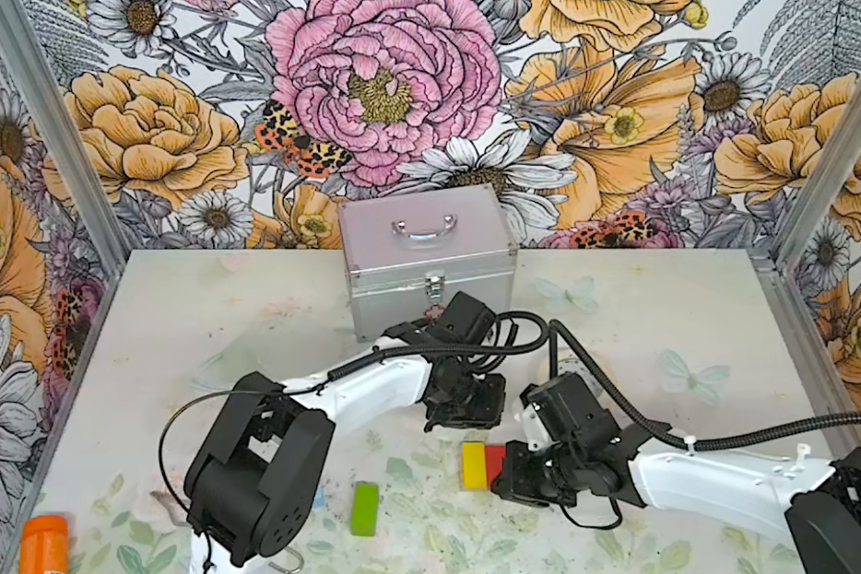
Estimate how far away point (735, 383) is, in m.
1.065
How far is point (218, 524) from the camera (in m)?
0.592
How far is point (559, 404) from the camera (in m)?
0.743
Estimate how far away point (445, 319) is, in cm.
81.3
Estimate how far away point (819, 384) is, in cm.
109.5
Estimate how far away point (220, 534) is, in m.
0.585
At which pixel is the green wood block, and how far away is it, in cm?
(367, 500), 93.9 cm
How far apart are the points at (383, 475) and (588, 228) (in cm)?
58.6
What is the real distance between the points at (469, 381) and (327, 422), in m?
0.316
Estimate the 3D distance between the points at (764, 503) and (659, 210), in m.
0.769
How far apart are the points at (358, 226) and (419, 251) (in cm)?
10.0
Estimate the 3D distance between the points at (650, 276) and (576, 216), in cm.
16.7
